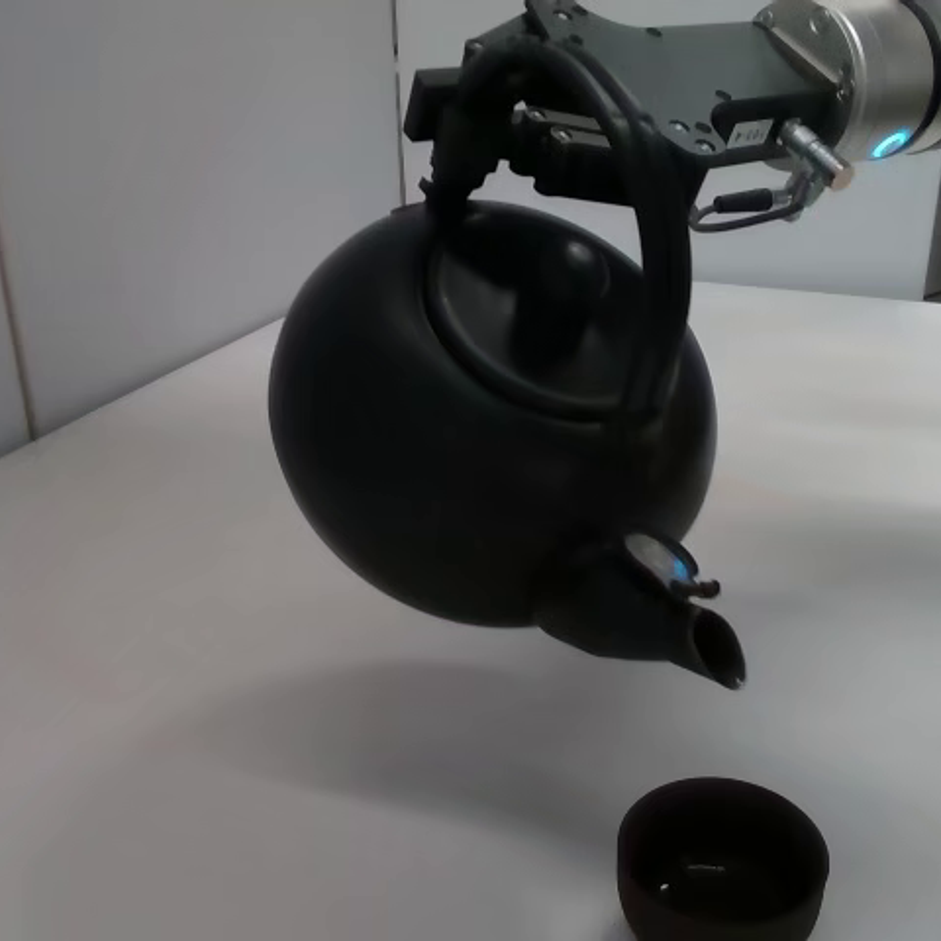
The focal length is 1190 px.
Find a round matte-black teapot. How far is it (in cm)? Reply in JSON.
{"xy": [493, 442], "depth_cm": 28.1}
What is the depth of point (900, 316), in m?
0.81
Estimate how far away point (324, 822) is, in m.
0.34
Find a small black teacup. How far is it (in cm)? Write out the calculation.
Position in the image: (722, 859)
Edges: (618, 858), (828, 858)
Apparent size = 828 - 618 = 210 px
True size ≈ 5.1 cm
Depth = focal length × true size / apparent size = 1190 × 5.1 / 210 = 28.9 cm
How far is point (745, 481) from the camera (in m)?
0.56
